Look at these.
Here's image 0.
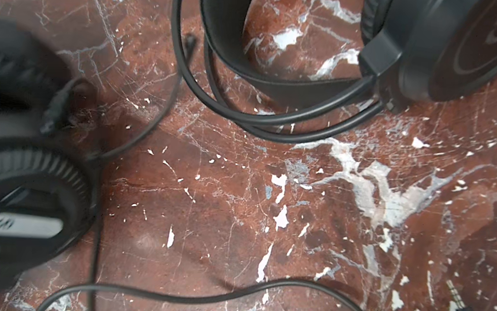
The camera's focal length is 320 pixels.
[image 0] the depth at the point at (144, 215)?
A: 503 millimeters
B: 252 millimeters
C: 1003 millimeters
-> B: 252 millimeters
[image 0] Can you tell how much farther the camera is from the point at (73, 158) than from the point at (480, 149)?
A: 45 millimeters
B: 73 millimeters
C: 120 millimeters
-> A: 45 millimeters
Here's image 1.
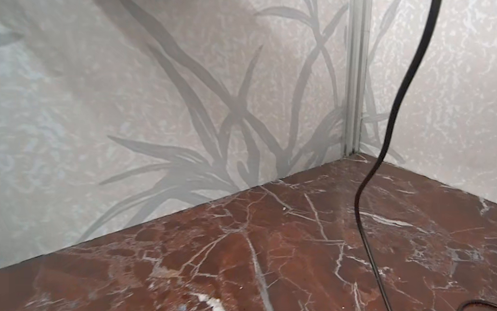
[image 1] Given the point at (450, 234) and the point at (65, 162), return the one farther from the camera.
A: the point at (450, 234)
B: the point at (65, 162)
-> B: the point at (65, 162)
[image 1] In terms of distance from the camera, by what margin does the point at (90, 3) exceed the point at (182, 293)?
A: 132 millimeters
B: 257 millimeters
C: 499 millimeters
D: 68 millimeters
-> A: 132 millimeters
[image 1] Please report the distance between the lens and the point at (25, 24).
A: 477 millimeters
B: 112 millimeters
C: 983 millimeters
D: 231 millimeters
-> A: 477 millimeters
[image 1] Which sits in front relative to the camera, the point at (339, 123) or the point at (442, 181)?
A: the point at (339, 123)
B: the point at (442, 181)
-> B: the point at (442, 181)
